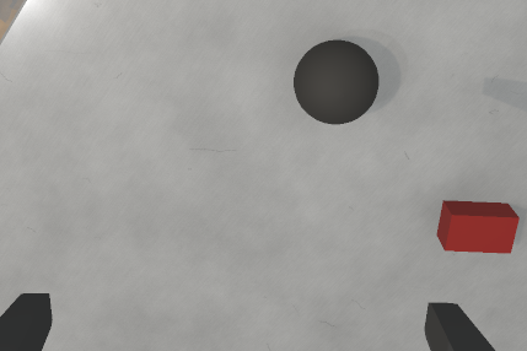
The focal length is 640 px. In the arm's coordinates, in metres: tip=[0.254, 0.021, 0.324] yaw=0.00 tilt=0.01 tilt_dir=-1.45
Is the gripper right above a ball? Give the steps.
Ball: pixel (335, 81)
Spot straight below the gripper: (243, 11)
Gap right in the image ≈ 0.059 m
Gap up in the image ≈ -0.032 m
Image right, in the arm's axes = (cos(yaw), sin(yaw)) = (cos(0.00), sin(0.00)) = (1.000, 0.000)
Image up, in the arm's axes = (-sin(yaw), cos(yaw)) = (0.000, 1.000)
Move = gap right × image right + gap up × image up = 0.059 × (1.000, 0.000) + (-0.032) × (0.000, 1.000) = (0.059, -0.032) m
Goal = tip + move = (0.254, 0.021) + (0.059, -0.032) = (0.313, -0.011) m
Length of the move = √(0.059² + (-0.032)²) = 0.067 m
Lined up (within 0.02 m)? 0.067 ≥ 0.02, so no
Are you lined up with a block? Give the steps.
Block: pixel (477, 226)
Spot straight below the gripper: (243, 11)
Gap right in the image ≈ 0.177 m
Gap up in the image ≈ -0.153 m
Image right, in the arm's axes = (cos(yaw), sin(yaw)) = (cos(0.00), sin(0.00)) = (1.000, 0.000)
Image up, in the arm's axes = (-sin(yaw), cos(yaw)) = (0.000, 1.000)
Move = gap right × image right + gap up × image up = 0.177 × (1.000, 0.000) + (-0.153) × (0.000, 1.000) = (0.177, -0.153) m
Goal = tip + move = (0.254, 0.021) + (0.177, -0.153) = (0.431, -0.132) m
Length of the move = √(0.177² + (-0.153)²) = 0.234 m
Lined up (within 0.02 m)? 0.234 ≥ 0.02, so no
